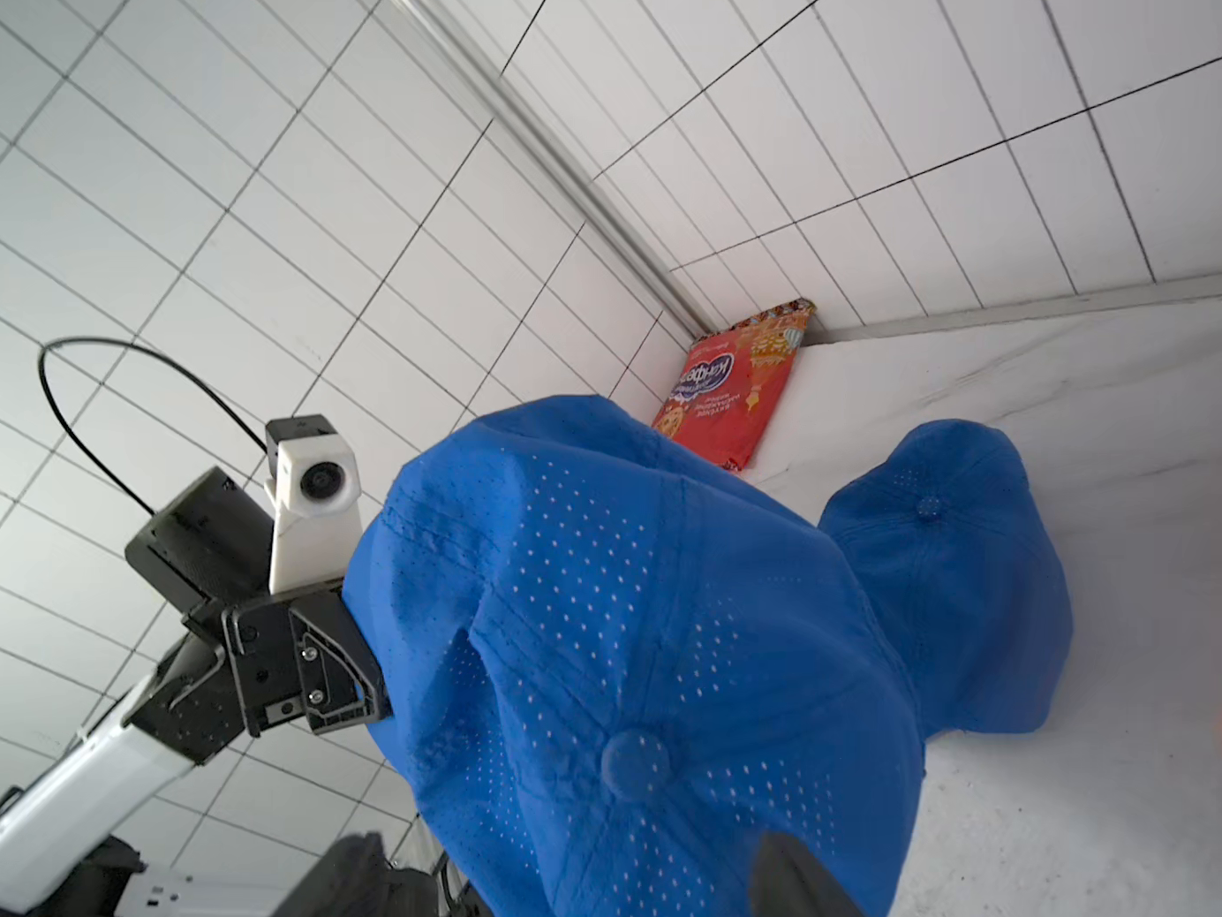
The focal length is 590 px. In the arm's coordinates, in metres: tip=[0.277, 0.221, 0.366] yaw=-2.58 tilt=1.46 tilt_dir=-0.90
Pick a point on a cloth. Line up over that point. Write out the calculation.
Cloth: pixel (656, 696)
Spot straight below the gripper: below the image
Gap right in the image: about 0.009 m
Gap up in the image: about 0.037 m
Image right, in the arm's axes = (cos(yaw), sin(yaw)) = (cos(-2.58), sin(-2.58)) = (-0.846, -0.533)
Image up, in the arm's axes = (-sin(yaw), cos(yaw)) = (0.533, -0.846)
Move = gap right * image right + gap up * image up = 0.009 * (-0.846, -0.533) + 0.037 * (0.533, -0.846) = (0.012, -0.036) m
Target = tip + move = (0.277, 0.221) + (0.012, -0.036) = (0.289, 0.185) m
Distance to move = sqrt(0.012^2 + (-0.036)^2) = 0.038 m
Lined up before the move (within 0.02 m)? 0.038 >= 0.02, so no
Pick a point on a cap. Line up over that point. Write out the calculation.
Cap: pixel (933, 523)
Spot straight below the gripper: below the image
Gap right in the image: about 0.081 m
Gap up in the image: about 0.272 m
Image right, in the arm's axes = (cos(yaw), sin(yaw)) = (cos(-2.58), sin(-2.58)) = (-0.846, -0.533)
Image up, in the arm's axes = (-sin(yaw), cos(yaw)) = (0.533, -0.846)
Move = gap right * image right + gap up * image up = 0.081 * (-0.846, -0.533) + 0.272 * (0.533, -0.846) = (0.076, -0.273) m
Target = tip + move = (0.277, 0.221) + (0.076, -0.273) = (0.353, -0.052) m
Distance to move = sqrt(0.076^2 + (-0.273)^2) = 0.283 m
Lined up before the move (within 0.02 m)? 0.283 >= 0.02, so no
